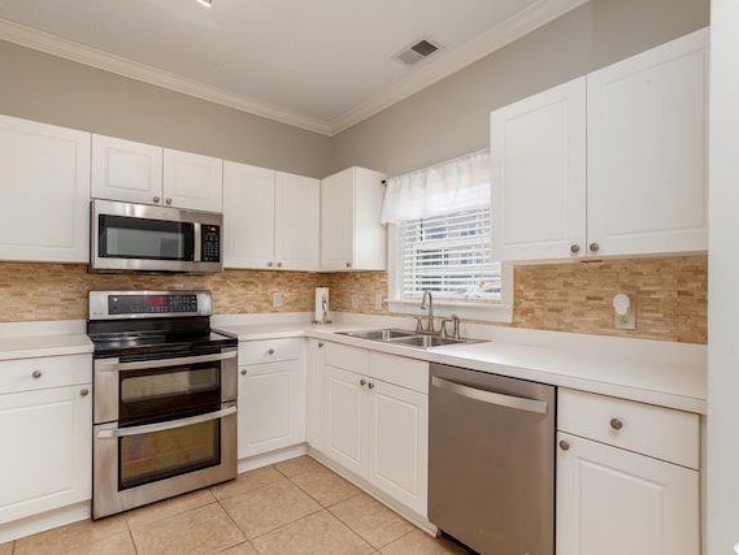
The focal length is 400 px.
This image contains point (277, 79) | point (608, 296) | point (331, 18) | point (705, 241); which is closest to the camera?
point (705, 241)

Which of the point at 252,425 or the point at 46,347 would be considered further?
the point at 252,425

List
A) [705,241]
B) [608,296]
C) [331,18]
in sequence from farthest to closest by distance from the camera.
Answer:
1. [331,18]
2. [608,296]
3. [705,241]

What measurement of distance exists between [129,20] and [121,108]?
24.8 inches

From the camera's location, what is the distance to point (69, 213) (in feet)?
7.36

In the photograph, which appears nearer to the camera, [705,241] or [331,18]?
[705,241]

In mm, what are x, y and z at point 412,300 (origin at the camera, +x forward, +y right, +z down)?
(2870, 310, 169)

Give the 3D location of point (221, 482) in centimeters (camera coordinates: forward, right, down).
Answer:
(244, -90, 125)

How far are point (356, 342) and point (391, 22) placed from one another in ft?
5.98

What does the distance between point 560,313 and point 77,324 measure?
9.25 feet

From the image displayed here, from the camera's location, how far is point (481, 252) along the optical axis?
244cm

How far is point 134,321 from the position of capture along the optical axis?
2.54 meters

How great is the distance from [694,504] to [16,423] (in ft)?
8.81

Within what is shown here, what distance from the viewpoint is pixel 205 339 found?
7.87ft

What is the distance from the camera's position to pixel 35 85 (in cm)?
241

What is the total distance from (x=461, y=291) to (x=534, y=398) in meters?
1.14

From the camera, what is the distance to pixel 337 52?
2538 millimetres

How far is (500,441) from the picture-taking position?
1.58 metres

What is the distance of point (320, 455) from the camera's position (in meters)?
2.77

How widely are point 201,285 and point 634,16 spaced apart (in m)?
2.99

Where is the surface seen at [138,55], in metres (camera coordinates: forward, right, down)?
(2.58, -1.49, -1.43)

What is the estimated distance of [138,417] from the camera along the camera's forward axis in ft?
7.00
